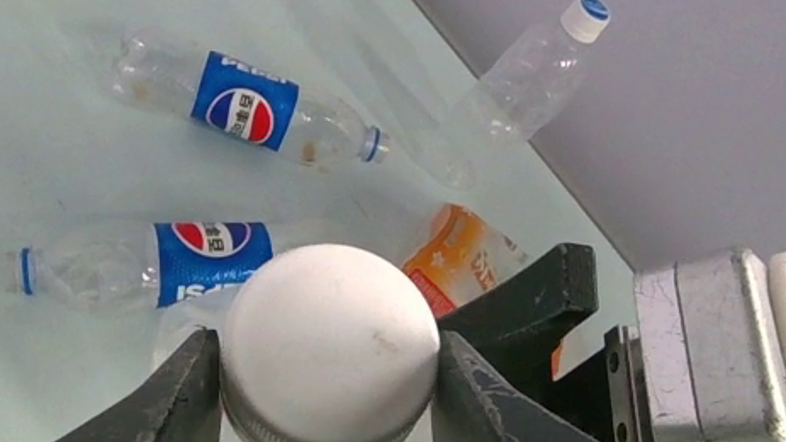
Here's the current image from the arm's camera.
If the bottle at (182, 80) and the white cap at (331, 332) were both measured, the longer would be the bottle.
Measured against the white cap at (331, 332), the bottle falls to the left in the image.
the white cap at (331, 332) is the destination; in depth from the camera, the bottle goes closer
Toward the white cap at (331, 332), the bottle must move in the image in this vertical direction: down.
